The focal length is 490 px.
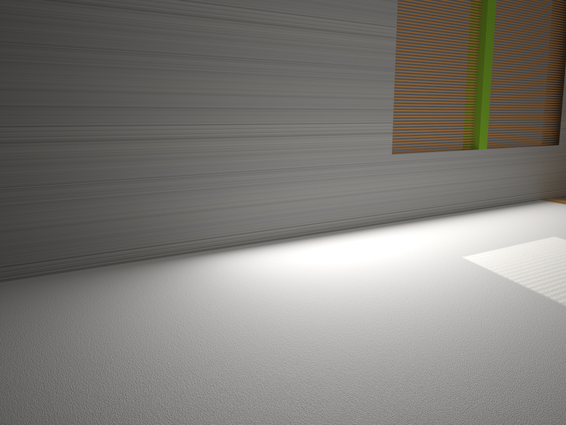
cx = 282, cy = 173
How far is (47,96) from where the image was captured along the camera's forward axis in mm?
3058

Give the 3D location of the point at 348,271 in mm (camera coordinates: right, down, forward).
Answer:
(443, 663, 3305)

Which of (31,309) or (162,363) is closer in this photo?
(162,363)

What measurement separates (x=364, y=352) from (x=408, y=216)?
2.80m

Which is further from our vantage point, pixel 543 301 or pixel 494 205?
pixel 494 205

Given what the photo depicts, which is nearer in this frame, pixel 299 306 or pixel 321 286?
pixel 299 306

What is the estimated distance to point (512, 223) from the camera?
4729 mm

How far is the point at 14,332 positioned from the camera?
2373mm

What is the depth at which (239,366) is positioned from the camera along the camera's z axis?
2.08m

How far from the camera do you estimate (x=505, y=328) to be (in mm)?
2456

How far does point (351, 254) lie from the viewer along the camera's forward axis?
3695mm

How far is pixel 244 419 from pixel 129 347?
0.76 metres

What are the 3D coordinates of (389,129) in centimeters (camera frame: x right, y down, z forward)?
(100, -41, 458)

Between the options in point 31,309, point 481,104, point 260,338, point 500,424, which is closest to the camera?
point 500,424

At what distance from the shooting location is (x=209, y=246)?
3759mm

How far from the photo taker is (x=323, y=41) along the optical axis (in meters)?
4.08

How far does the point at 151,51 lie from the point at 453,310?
99.3 inches

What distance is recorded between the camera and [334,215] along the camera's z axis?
171 inches

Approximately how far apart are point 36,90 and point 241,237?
1.80m

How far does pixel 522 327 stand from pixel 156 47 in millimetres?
2804

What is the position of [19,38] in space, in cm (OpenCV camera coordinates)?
(-159, -81, 294)

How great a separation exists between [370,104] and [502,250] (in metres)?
1.65

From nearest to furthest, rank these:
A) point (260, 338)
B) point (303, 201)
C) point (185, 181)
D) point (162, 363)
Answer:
1. point (162, 363)
2. point (260, 338)
3. point (185, 181)
4. point (303, 201)
